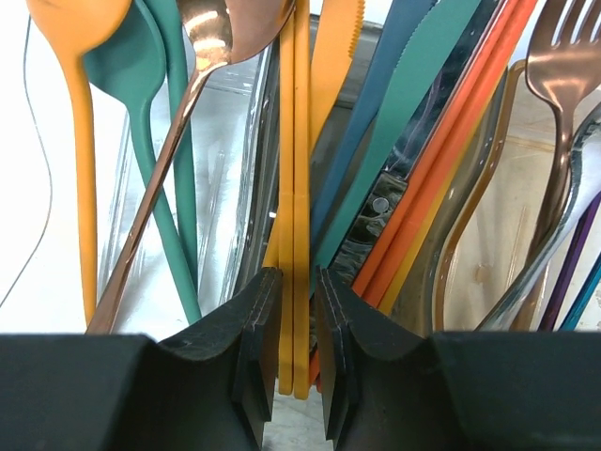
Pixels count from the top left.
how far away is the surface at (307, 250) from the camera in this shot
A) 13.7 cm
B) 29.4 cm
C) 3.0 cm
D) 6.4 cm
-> A
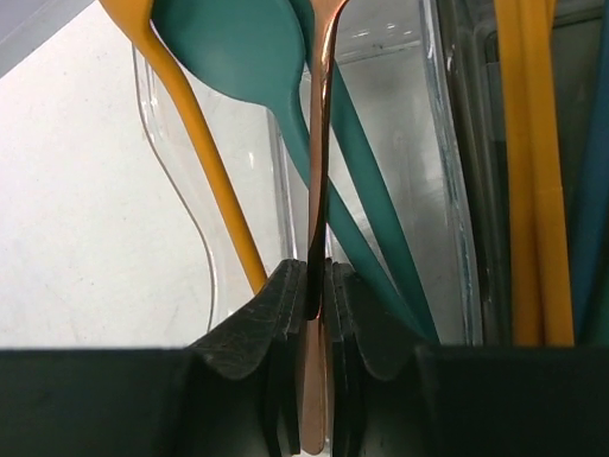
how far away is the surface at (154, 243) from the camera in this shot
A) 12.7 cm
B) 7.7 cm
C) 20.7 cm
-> C
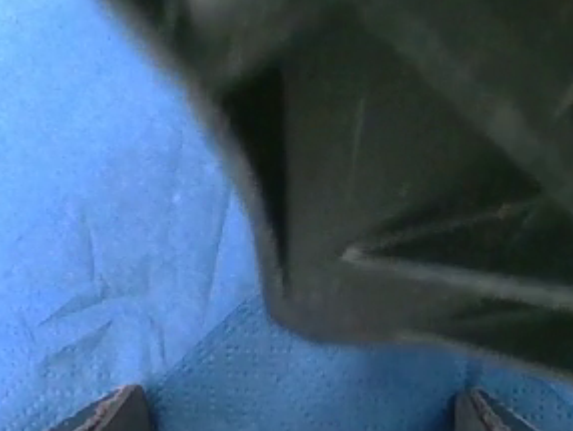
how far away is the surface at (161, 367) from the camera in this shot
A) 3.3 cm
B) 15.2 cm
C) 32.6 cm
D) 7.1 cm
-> B
